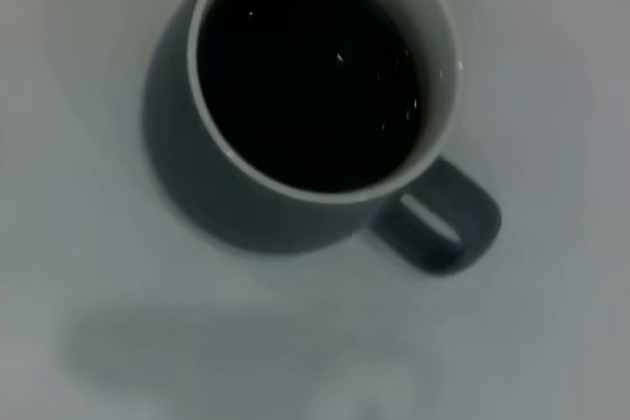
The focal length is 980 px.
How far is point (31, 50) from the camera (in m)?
0.359
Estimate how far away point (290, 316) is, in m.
0.371
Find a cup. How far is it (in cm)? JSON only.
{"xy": [240, 205], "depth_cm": 31.2}
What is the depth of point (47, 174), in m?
0.355
